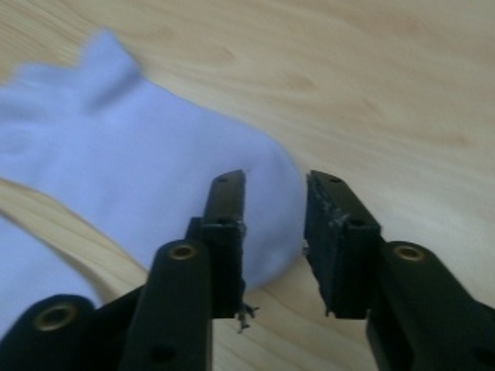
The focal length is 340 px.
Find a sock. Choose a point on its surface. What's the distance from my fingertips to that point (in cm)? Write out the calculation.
Where the fingertips would meet: pixel (268, 204), depth ≈ 11.2 cm
Sock: pixel (88, 135), depth ≈ 18.4 cm
Forward = object depth - fingertip depth = 18.4 - 11.2 = 7.2 cm
Right of the fingertips ≈ -9.3 cm
Down from the fingertips ≈ -3.4 cm
Distance = √(forward² + right² + down²) = √(7.2² + (-9.3)² + (-3.4)²) = 12.2 cm
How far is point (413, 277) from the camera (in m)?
0.06
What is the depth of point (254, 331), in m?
0.15
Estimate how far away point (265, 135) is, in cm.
17.8
